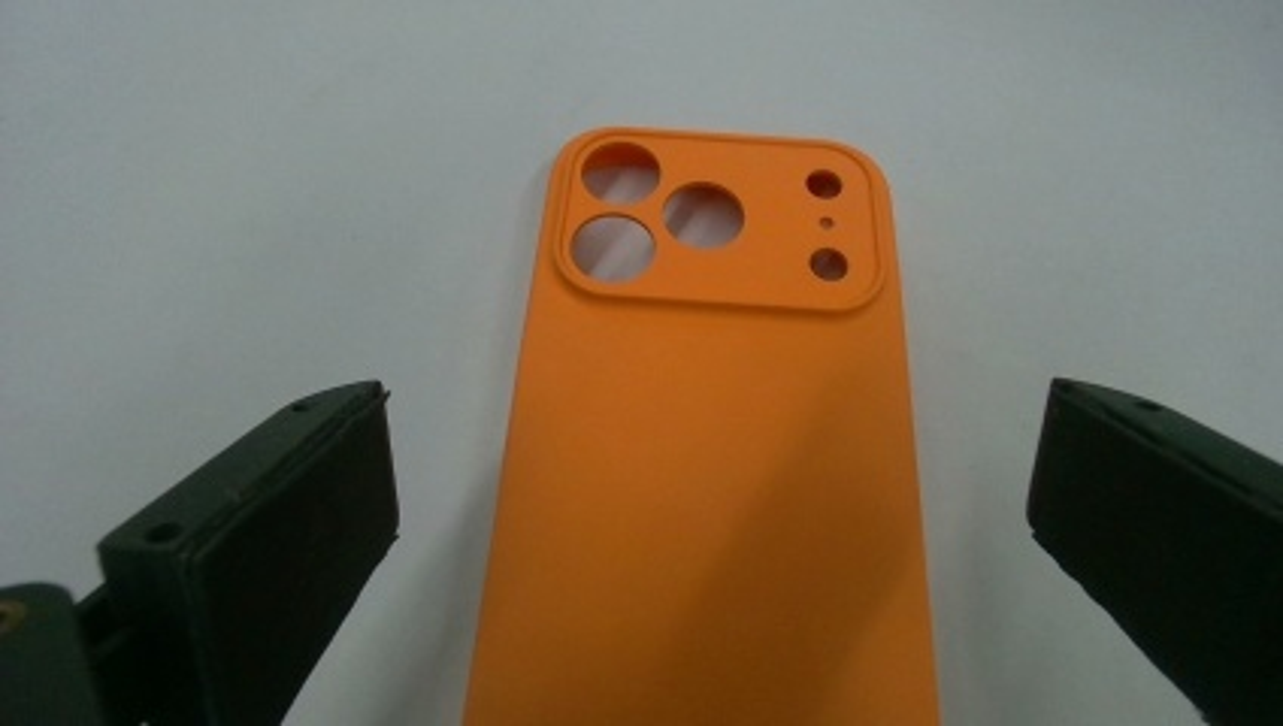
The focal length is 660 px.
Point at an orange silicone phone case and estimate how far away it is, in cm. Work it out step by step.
Position in the image: (706, 579)
Opposite edges: (509, 428), (912, 428)
Size in pixels = 912 - 509 = 403 px
True size ~ 7.5 cm
Distance = focal length * true size / size in pixels = 660 * 7.5 / 403 = 12.3 cm
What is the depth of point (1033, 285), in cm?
14.8
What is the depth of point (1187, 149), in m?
0.164
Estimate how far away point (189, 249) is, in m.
0.150
